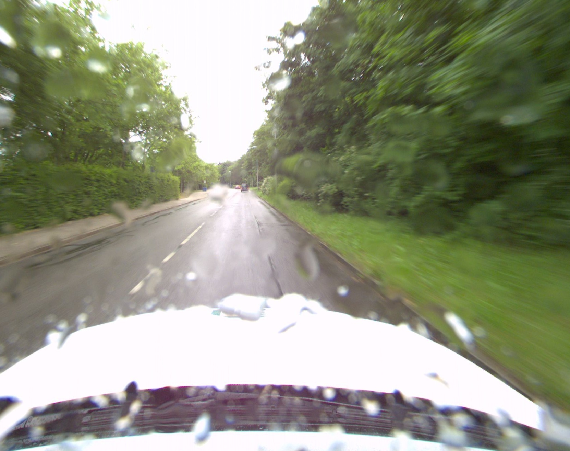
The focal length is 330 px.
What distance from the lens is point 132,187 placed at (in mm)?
19785

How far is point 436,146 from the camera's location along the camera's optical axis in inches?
268

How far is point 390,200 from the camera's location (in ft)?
27.0

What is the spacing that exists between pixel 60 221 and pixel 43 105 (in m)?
4.88

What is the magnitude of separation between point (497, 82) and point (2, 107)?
47.2 feet

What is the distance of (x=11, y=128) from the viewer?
10267 millimetres

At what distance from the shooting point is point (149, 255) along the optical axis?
7.07 meters

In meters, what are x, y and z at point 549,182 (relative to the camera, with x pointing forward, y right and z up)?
(5.75, 3.97, 0.70)

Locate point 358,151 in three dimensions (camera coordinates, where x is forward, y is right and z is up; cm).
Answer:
(1235, 255, 268)

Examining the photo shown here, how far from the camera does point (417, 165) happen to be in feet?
26.5

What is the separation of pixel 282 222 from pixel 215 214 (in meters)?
4.95

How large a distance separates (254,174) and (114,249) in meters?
63.2

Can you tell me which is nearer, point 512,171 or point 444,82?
point 444,82

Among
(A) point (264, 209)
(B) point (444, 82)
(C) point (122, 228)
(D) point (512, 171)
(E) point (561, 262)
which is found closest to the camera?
(E) point (561, 262)

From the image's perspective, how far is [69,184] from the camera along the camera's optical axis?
12.5m

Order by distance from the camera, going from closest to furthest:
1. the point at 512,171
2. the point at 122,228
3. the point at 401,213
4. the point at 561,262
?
the point at 561,262 → the point at 512,171 → the point at 401,213 → the point at 122,228

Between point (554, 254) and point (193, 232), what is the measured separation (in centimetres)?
827

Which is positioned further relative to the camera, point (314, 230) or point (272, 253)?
point (314, 230)

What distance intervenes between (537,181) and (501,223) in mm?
1598

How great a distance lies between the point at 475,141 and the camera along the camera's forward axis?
265 inches

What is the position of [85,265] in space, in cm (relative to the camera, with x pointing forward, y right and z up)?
(617, -395, -80)

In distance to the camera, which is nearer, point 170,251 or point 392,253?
point 392,253

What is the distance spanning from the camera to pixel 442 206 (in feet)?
25.1
